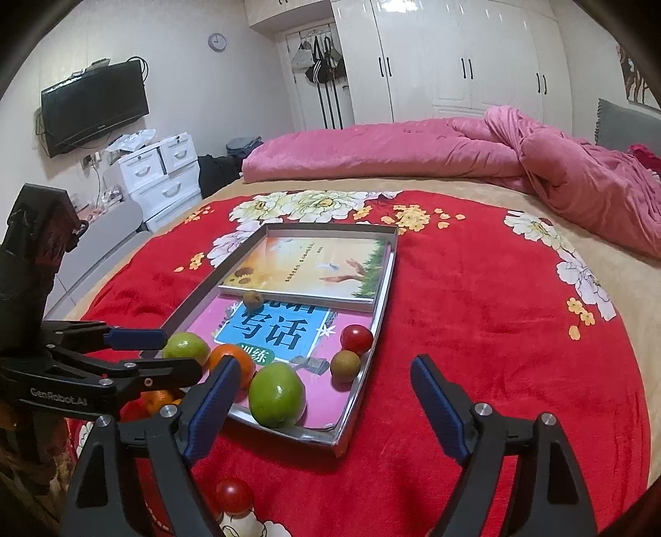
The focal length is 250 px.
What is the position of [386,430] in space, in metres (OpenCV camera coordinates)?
(0.044, 0.104, 0.164)

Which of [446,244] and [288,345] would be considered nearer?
[288,345]

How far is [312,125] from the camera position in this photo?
2.919 meters

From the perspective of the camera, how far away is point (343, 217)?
0.443 meters

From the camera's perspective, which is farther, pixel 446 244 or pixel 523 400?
pixel 446 244

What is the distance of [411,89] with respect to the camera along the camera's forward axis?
177.3cm

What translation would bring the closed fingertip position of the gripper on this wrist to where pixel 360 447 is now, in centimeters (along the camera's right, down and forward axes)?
(2.3, 7.8, 2.8)

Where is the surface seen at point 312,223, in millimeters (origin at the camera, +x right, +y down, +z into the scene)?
(-25, -105, 396)

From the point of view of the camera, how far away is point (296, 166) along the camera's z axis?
730 millimetres

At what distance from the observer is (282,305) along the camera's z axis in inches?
11.42

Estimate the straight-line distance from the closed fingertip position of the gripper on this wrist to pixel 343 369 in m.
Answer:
0.071

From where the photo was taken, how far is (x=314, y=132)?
2.714 feet

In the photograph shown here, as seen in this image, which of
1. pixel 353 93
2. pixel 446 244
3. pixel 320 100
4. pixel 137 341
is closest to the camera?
pixel 137 341

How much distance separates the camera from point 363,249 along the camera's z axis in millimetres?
349

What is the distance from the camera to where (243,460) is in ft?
0.526

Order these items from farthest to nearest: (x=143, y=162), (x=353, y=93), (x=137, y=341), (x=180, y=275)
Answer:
(x=353, y=93), (x=143, y=162), (x=180, y=275), (x=137, y=341)

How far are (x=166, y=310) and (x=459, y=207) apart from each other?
1.710 feet

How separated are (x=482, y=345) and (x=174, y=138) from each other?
1758 mm

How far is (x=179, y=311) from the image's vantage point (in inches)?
10.55

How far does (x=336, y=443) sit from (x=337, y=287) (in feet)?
0.589

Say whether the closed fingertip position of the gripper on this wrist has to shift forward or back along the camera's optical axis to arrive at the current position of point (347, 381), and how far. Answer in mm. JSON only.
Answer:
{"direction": "forward", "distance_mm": 67}

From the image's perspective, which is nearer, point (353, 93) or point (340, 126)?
point (353, 93)

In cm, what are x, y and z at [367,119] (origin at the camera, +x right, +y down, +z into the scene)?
(40.6, -173.4, 215.8)

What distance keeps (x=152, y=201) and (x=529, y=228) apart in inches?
64.56

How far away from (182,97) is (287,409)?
237.0 cm

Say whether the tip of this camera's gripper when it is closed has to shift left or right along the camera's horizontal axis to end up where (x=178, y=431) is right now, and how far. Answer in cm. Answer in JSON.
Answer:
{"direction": "left", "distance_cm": 4.6}

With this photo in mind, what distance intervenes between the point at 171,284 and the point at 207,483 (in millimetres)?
317
